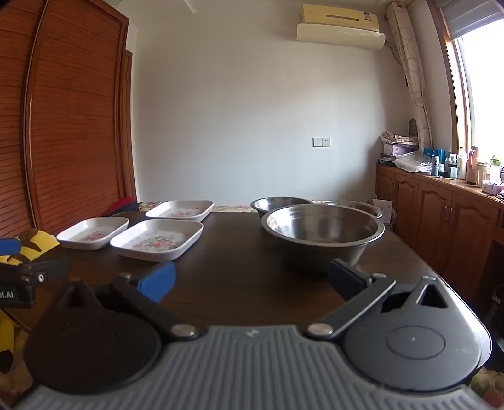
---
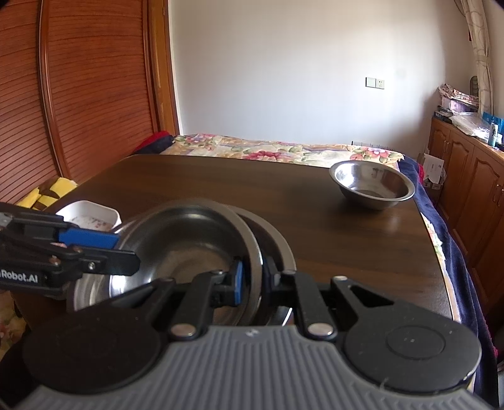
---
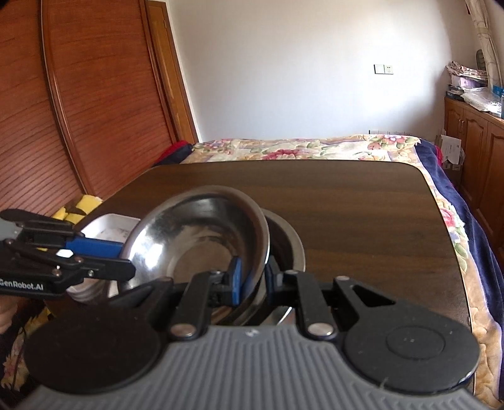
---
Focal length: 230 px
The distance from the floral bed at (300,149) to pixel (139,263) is 4.0ft.
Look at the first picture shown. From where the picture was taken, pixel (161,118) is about 7.3ft away.
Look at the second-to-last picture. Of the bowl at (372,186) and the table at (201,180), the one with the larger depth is the table.
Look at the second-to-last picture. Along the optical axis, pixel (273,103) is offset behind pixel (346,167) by 5.4ft.
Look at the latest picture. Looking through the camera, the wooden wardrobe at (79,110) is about 2.6ft away.
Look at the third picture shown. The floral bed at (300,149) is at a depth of 4.2ft.
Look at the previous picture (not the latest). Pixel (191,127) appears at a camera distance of 7.7ft.
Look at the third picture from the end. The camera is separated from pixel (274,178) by 7.6ft.
